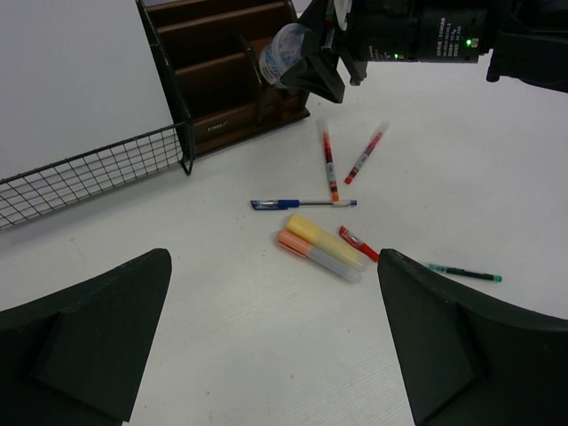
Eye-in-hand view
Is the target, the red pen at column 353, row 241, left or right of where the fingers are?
Right

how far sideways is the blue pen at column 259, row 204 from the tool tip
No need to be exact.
Left: 3 centimeters

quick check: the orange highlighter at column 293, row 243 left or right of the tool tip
Right

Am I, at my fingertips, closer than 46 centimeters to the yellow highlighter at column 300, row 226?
Yes

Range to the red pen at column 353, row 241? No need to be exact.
~46 centimeters

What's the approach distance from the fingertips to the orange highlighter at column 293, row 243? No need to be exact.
~17 centimeters

